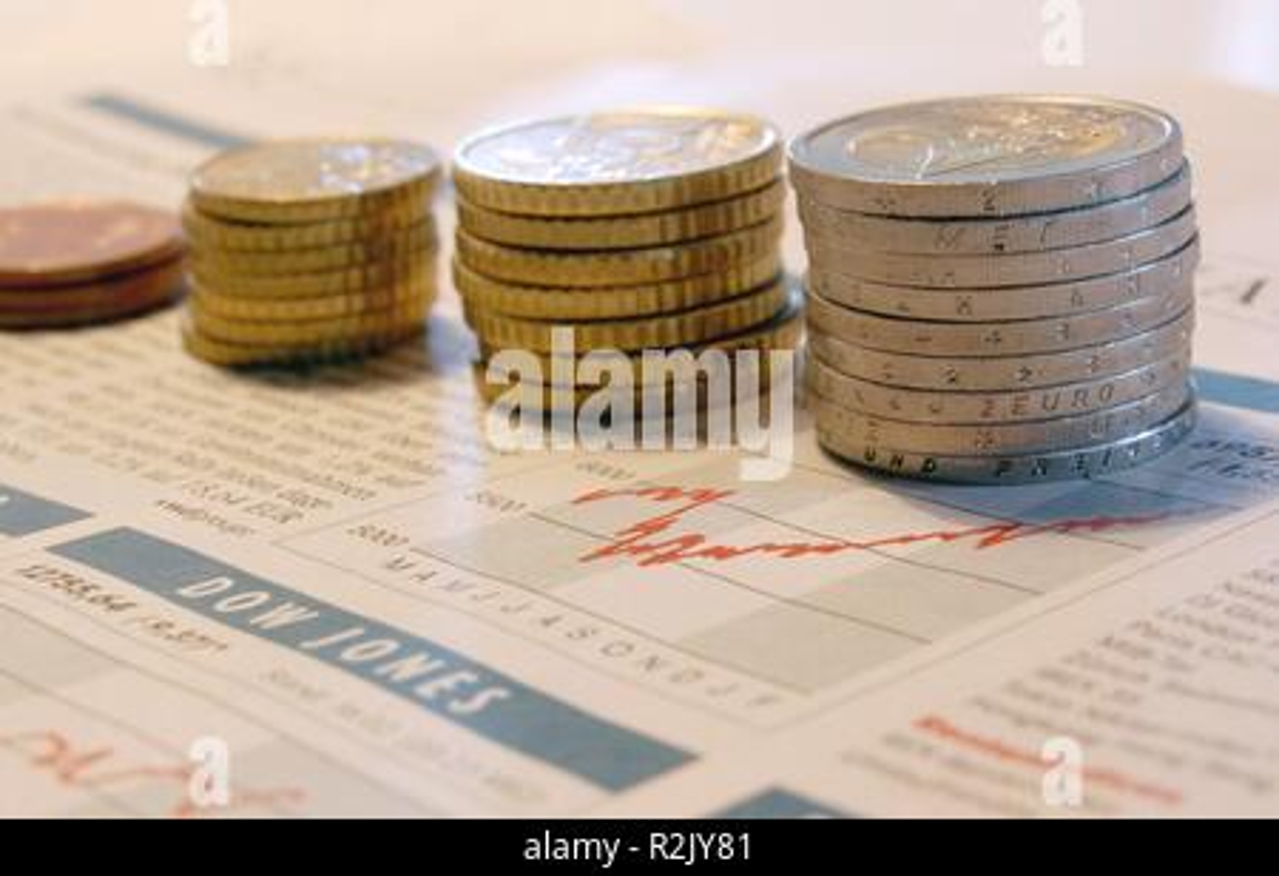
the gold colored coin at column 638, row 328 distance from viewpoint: 0.255 m
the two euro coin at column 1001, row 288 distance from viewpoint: 0.233 m
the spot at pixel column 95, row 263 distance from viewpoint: 0.292 m
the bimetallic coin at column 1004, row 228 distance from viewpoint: 0.232 m
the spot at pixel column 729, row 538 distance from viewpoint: 0.233 m
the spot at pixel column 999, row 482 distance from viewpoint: 0.239 m
